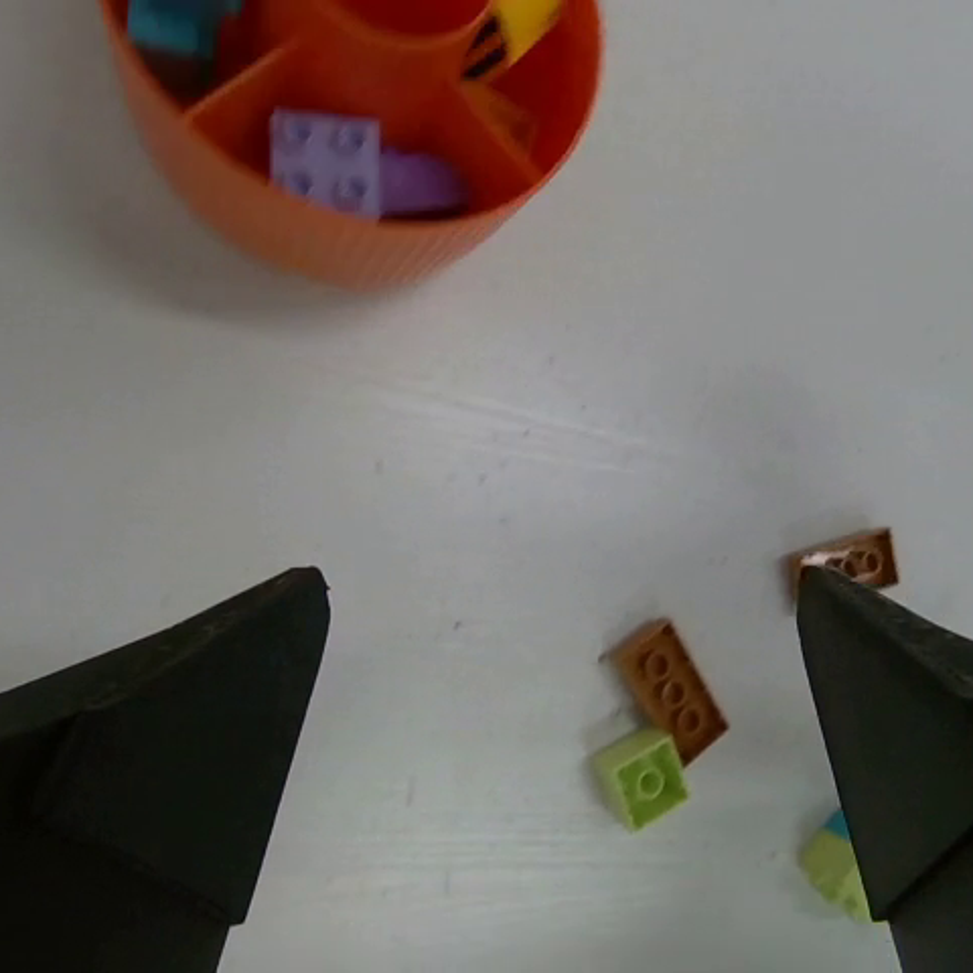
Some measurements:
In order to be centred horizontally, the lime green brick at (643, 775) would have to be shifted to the left.
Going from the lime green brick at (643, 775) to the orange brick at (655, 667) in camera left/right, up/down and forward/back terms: 0.007m right, 0.043m up and 0.020m forward.
